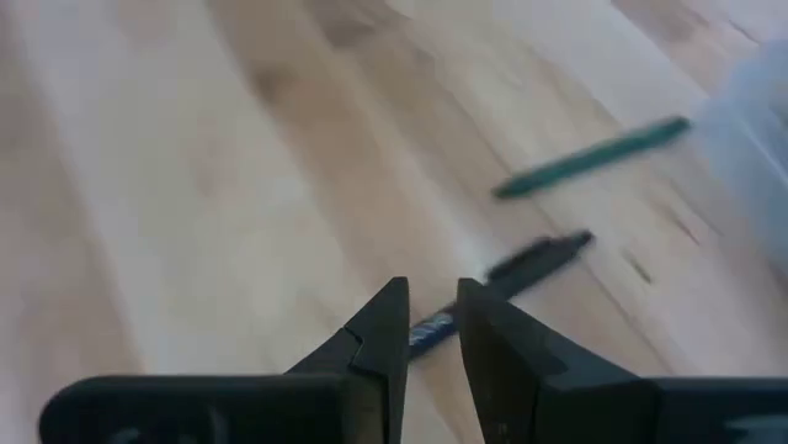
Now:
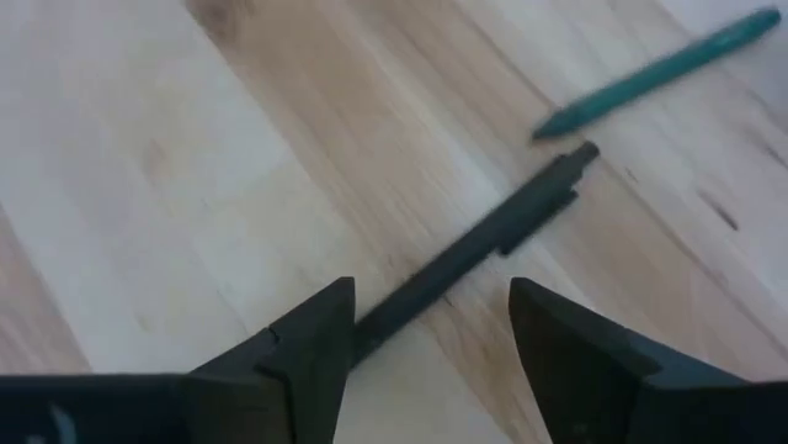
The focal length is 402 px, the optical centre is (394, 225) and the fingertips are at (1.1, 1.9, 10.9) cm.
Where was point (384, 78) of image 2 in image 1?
[385, 139]
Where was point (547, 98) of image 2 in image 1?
[507, 165]
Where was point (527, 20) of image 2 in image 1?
[498, 106]
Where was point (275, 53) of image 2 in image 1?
[304, 114]
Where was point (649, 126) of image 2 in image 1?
[588, 196]
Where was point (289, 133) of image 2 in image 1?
[310, 176]
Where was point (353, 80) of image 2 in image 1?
[362, 139]
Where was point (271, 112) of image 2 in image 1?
[297, 158]
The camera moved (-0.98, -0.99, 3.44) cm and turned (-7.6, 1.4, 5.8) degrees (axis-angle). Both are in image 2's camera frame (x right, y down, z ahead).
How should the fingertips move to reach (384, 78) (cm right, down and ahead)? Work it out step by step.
Match in image 1: (385, 139)
Lens distortion: small
Corrected for the turn = (385, 139) rotated by (7.6, -1.4, -5.8) degrees = (363, 83)
Shift in x = 363 - 384 = -21 px
Pixels from centre = 363 - 394 = -31 px
Depth = (focal length · move right - pixels from centre · move ahead) / shift = (402 · (-0.98) - (-31) · 3.44) / (-21) = (-393.96 - (-106.64)) / (-21) = -287.32 / (-21) = 13.7 cm
Right of the camera = (x - centre x) · depth / focal length = (384 - 394) · 13.7 / 402 = -0.3 cm
Down from the camera = (y - centre y) · depth / focal length = (78 - 225) · 13.7 / 402 = -5.0 cm
From the fingertips = (right, down, depth) - fingertips = (-0.3, -5.0, 13.7) - (1.1, 1.9, 10.9) = (-1.4, -6.9, 2.8) cm
Would the fingertips close on that exact spot? no
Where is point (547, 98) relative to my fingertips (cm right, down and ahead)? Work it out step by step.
Match in image 1: (507, 165)
Lens distortion: small
Corrected for the turn = (507, 165) rotated by (7.6, -1.4, -5.8) degrees = (490, 99)
Shift in x = 490 - 547 = -57 px
Pixels from centre = 490 - 394 = 96 px
Depth = (focal length · move right - pixels from centre · move ahead) / shift = (402 · (-0.98) - 96 · 3.44) / (-57) = (-393.96 - 330.24) / (-57) = -724.2 / (-57) = 12.7 cm
Right of the camera = (x - centre x) · depth / focal length = (547 - 394) · 12.7 / 402 = 4.8 cm
Down from the camera = (y - centre y) · depth / focal length = (98 - 225) · 12.7 / 402 = -4.0 cm
From the fingertips = (right, down, depth) - fingertips = (4.8, -4.0, 12.7) - (1.1, 1.9, 10.9) = (3.7, -5.9, 1.8) cm
Would the fingertips close on that exact spot? no
